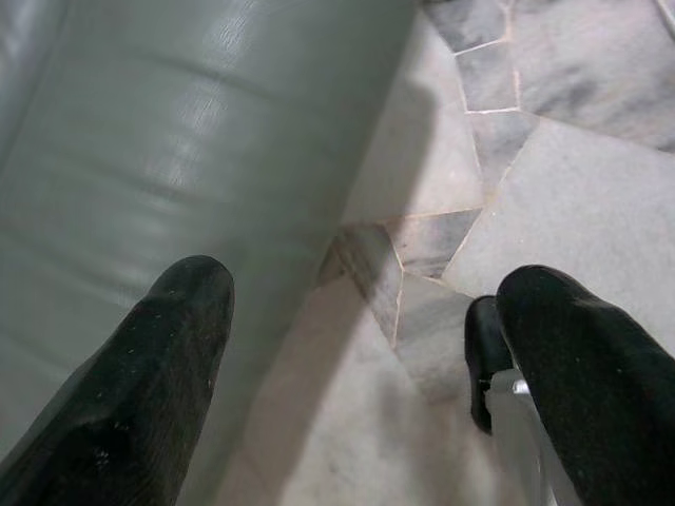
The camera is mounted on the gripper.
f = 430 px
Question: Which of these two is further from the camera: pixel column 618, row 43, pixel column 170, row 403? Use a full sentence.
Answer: Of pixel column 618, row 43 and pixel column 170, row 403, the more distant from the viewpoint is pixel column 618, row 43.

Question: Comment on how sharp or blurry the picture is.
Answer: The picture is somewhat soft and slightly blurry overall.

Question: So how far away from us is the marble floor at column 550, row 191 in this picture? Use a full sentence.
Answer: The distance between the lens and the marble floor at column 550, row 191 is 25.7 inches.

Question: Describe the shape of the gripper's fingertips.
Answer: Rounded, blunt tips

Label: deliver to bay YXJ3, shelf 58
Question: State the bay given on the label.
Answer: YXJ3

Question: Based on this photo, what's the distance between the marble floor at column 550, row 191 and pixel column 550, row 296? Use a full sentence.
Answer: The marble floor at column 550, row 191 and pixel column 550, row 296 sit about 25.0 inches from each other.

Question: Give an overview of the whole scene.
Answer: A wrist or hand-held camera looks down past two black gripper fingers. On the left is a large, padded grey-green surface with a leathery sheen and soft creases, and on the right is a floor of irregular white and grey marble pieces. The padded object casts a shadow on the floor.

